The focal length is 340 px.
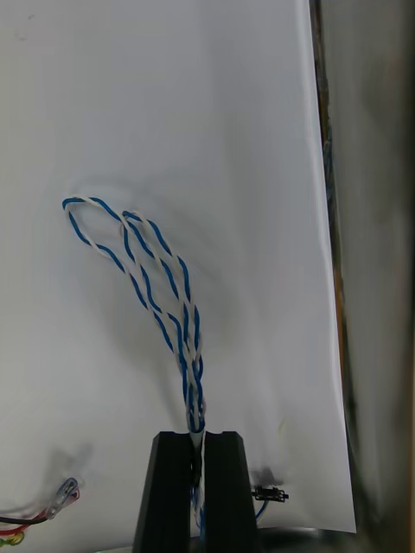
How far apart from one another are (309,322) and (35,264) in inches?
3.70

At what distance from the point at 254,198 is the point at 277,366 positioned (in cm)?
6.3

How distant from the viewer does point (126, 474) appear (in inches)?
5.85

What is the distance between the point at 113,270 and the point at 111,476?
9.9 centimetres

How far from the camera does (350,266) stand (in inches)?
4.12

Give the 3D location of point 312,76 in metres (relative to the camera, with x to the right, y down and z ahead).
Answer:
(0.030, -0.053, 0.089)

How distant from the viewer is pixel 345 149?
0.089 m

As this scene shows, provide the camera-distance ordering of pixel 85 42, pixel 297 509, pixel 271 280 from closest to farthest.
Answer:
pixel 85 42 < pixel 271 280 < pixel 297 509

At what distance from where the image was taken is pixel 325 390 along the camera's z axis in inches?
5.11

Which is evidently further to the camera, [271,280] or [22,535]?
[22,535]

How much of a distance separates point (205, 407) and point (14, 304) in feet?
0.260

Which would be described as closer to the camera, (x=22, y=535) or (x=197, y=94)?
(x=197, y=94)

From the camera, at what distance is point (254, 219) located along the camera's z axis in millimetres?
104

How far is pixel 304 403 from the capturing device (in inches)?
5.21

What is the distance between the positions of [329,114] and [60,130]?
0.241ft

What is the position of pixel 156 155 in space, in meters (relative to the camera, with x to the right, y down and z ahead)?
(-0.013, -0.034, 0.097)

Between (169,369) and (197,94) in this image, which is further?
(169,369)

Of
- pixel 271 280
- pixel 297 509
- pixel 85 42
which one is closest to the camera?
pixel 85 42

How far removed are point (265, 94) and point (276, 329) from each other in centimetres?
7.4

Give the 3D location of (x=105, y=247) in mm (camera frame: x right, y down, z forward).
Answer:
(-30, -9, 108)

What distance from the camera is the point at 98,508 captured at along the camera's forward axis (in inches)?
6.20

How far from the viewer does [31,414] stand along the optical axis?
13.5cm

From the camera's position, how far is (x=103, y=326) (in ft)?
0.391
